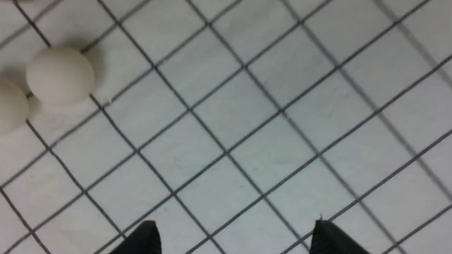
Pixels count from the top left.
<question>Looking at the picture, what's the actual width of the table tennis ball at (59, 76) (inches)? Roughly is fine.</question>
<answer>2</answer>
